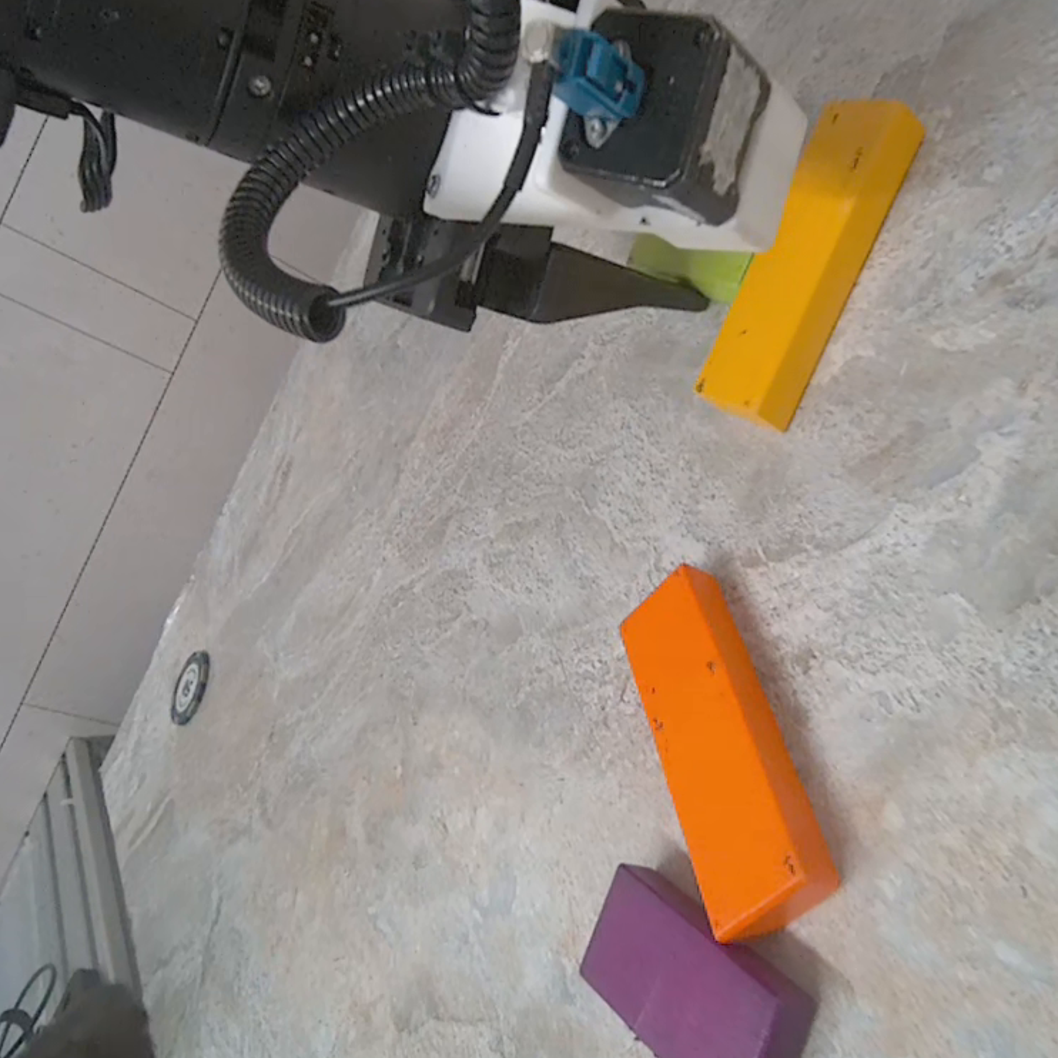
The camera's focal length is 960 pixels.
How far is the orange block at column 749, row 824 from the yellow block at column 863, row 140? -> 181mm.
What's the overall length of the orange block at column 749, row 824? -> 90mm.
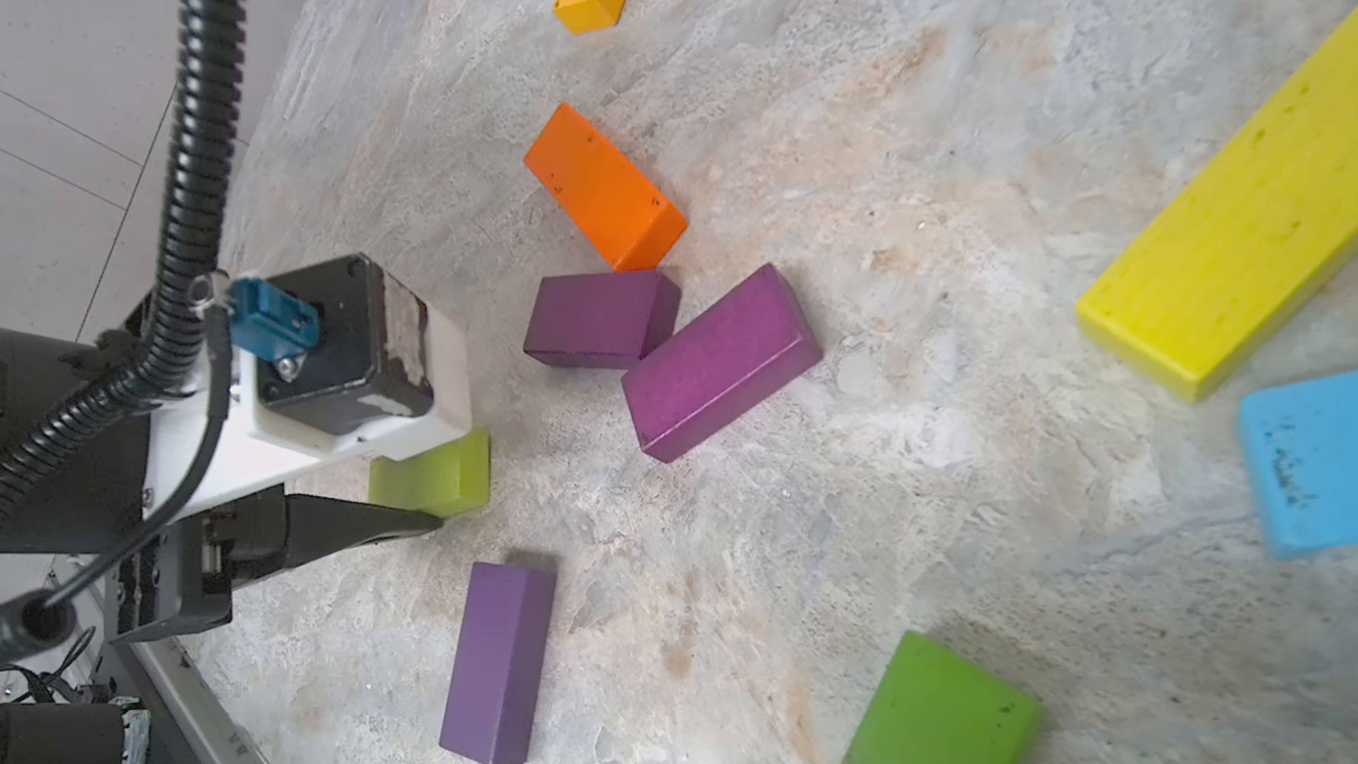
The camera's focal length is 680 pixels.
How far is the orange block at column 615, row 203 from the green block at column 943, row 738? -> 195mm.
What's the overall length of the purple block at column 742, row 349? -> 62mm.
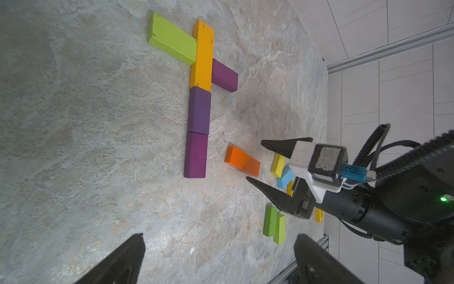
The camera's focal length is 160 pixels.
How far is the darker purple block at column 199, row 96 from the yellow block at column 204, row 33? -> 87mm.
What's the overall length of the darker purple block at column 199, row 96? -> 59mm.
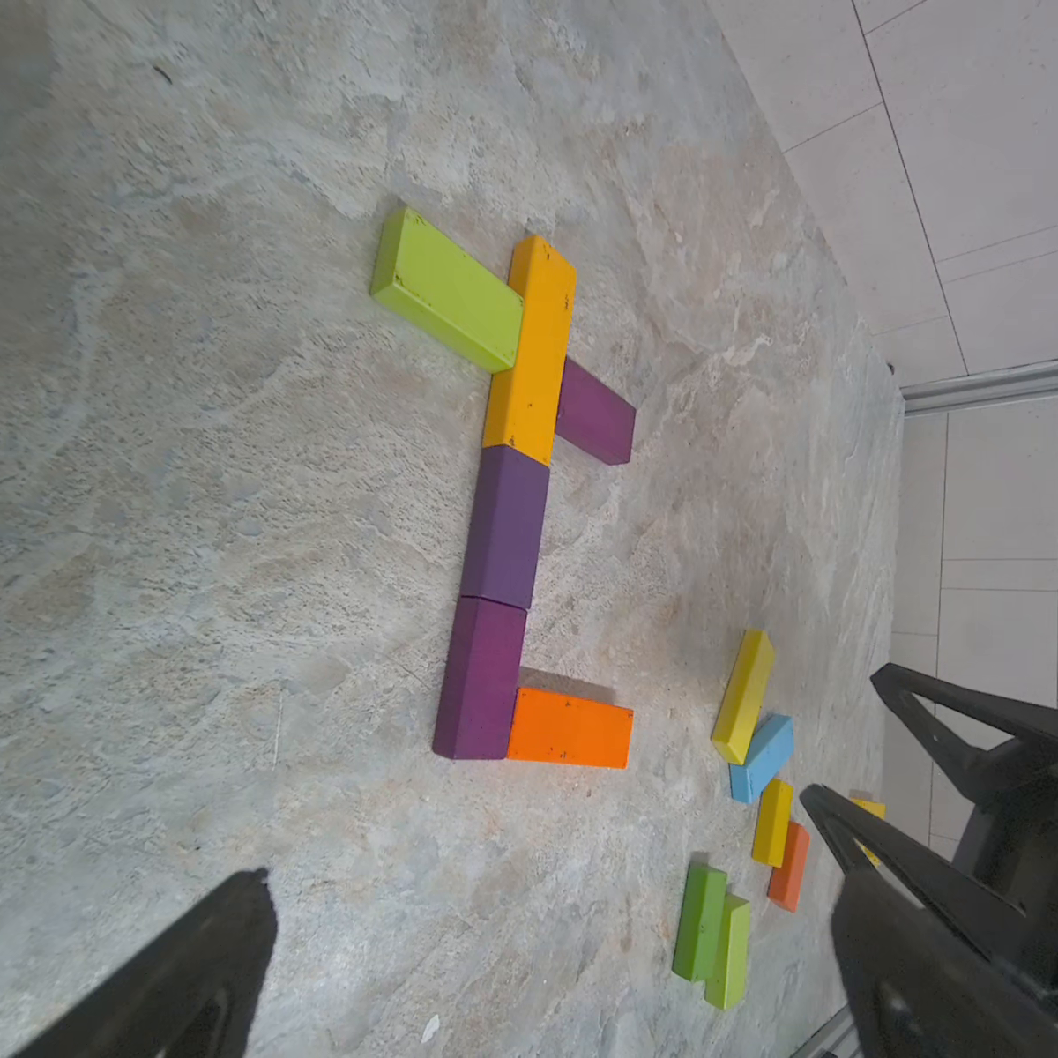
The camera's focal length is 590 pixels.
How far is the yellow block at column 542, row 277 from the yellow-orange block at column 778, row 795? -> 386mm.
